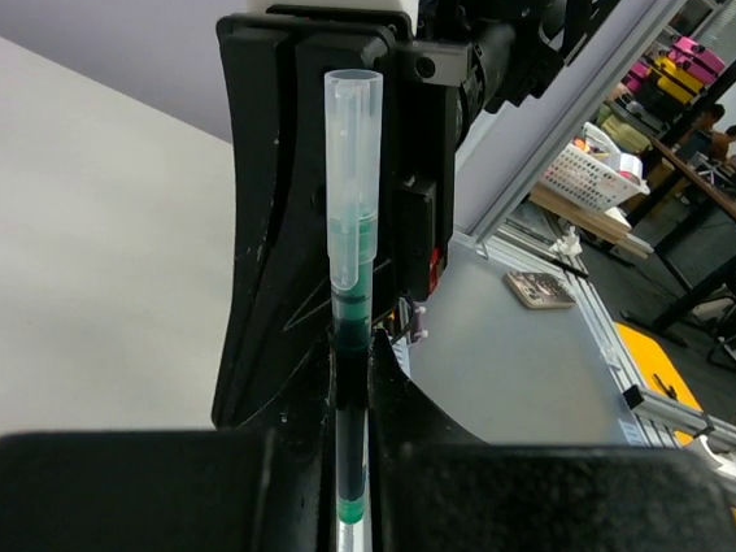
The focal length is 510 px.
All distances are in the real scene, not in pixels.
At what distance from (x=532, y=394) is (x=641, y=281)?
3884 mm

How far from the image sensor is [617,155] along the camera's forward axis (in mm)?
1062

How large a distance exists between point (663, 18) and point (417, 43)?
701 mm

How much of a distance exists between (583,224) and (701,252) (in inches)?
145.35

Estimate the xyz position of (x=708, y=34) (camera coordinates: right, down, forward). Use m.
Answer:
(3.191, -2.267, 4.804)

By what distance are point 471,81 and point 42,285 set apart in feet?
1.25

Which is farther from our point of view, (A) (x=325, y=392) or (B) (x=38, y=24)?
(B) (x=38, y=24)

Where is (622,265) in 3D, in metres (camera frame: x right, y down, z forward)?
(2.009, -0.082, 4.046)

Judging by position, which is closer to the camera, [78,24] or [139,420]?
[139,420]

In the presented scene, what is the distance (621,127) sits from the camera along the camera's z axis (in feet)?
14.68

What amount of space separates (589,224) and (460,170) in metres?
0.47

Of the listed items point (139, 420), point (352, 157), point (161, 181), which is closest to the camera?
point (352, 157)

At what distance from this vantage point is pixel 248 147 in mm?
156

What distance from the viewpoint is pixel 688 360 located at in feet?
10.70

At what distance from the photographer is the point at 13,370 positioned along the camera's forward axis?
0.35 meters

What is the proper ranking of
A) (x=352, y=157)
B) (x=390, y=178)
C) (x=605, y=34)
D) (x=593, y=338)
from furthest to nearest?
(x=593, y=338)
(x=605, y=34)
(x=390, y=178)
(x=352, y=157)

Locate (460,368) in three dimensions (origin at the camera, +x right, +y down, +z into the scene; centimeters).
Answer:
(10.9, 11.0, 60.8)

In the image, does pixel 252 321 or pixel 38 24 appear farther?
pixel 38 24

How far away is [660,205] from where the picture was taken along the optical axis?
172.48 inches

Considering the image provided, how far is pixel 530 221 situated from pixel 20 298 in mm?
935

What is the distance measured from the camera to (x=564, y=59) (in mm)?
250

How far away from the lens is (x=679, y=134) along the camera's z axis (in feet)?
14.03

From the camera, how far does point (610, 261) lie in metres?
3.98
